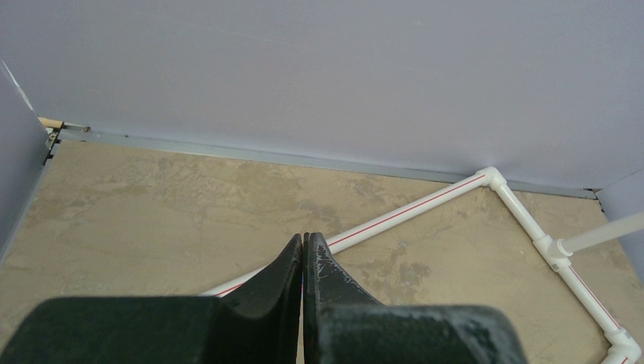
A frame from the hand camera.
How far is the spot at (285, 263) from me, looking through this camera, in cm? Use a full sentence.
The spot at (285, 263) is at a depth of 10.2 cm.
How far is the spot at (618, 293) from me, looking through this camera, in cm? Use a full sentence.
The spot at (618, 293) is at a depth of 64.2 cm.
How far is the spot at (251, 130) from me, looking through this camera, in cm? Use a full sentence.
The spot at (251, 130) is at a depth of 54.3 cm.
